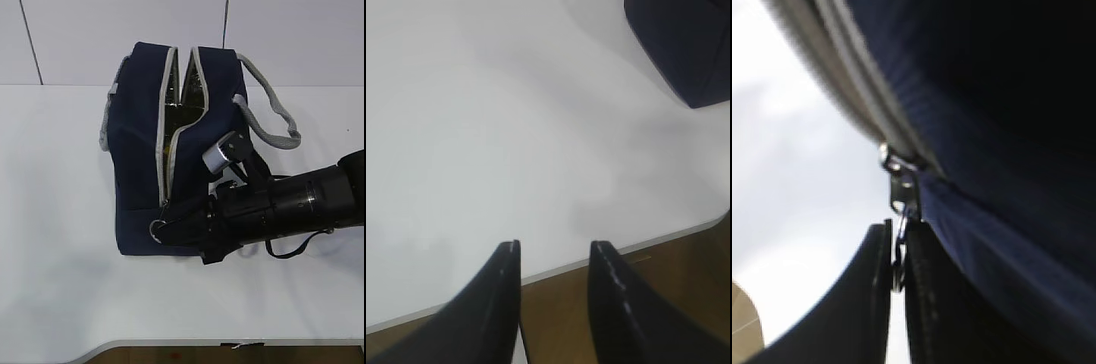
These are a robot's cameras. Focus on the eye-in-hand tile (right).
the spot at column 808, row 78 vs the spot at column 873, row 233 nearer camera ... The spot at column 873, row 233
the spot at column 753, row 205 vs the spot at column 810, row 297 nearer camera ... The spot at column 810, row 297
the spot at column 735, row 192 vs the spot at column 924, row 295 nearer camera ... The spot at column 924, row 295
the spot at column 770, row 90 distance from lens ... 34cm
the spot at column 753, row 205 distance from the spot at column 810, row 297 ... 8cm
